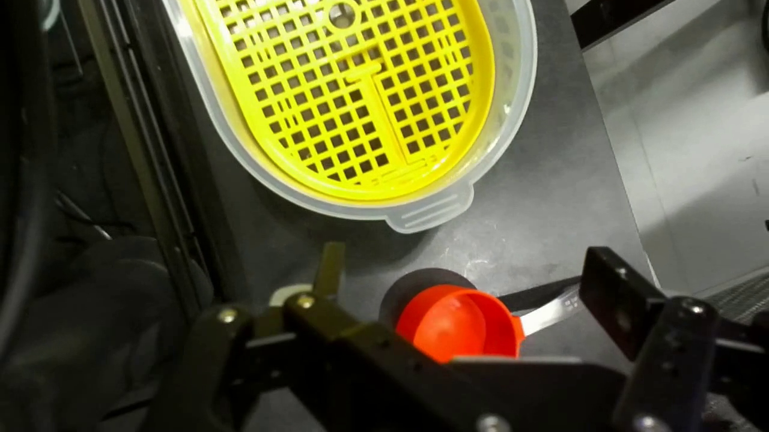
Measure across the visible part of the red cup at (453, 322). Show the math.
Real size ≈ 7.7 cm
Opposite edges: (395, 327), (518, 317)
Size in pixels = sqrt((518 - 395)^2 + (327 - 317)^2) = 123 px
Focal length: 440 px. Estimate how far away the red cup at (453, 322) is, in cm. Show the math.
Depth = focal length * real size / size in pixels = 440 * 7.7 / 123 = 27.5 cm
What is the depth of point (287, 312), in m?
0.111
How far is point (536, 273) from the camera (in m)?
0.312
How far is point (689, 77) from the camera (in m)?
1.302
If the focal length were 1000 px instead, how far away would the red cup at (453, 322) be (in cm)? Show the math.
Depth = focal length * real size / size in pixels = 1000 * 7.7 / 123 = 62.6 cm
